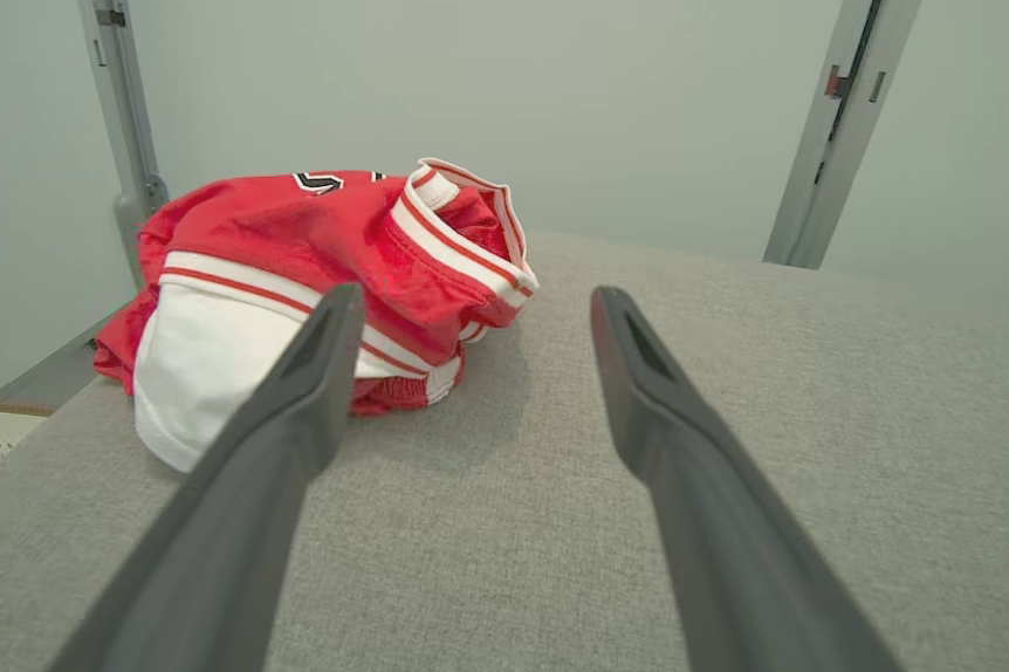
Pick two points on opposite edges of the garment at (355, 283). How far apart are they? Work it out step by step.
True size: about 26.0 cm
Endpoints: (96, 355), (524, 238)
Size in the image = sqrt((524 - 96)^2 + (355 - 238)^2) = 444 px
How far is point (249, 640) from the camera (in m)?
0.06
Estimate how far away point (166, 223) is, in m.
0.31
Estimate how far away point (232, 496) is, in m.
0.07
